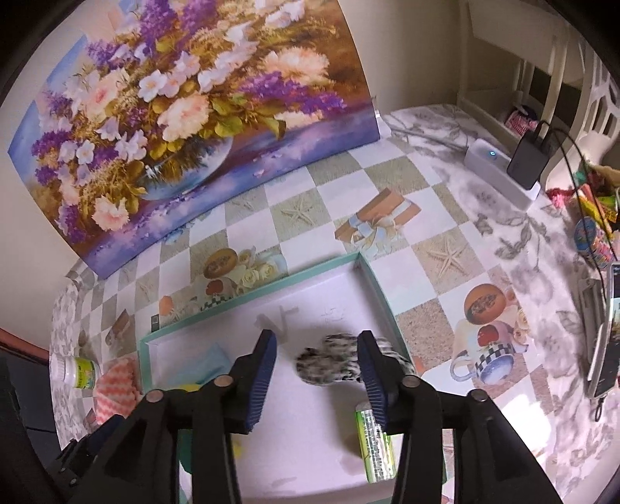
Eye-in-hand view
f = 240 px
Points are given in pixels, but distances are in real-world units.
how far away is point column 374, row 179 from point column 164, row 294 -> Approximately 13 in
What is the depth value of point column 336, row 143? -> Approximately 12 in
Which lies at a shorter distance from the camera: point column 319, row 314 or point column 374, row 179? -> Point column 319, row 314
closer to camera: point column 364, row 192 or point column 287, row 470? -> Point column 287, row 470
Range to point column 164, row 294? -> Approximately 11 in
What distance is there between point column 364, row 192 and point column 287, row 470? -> Approximately 13 in
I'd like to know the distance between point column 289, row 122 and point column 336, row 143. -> Approximately 3 in
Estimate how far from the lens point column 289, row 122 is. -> Approximately 10 in
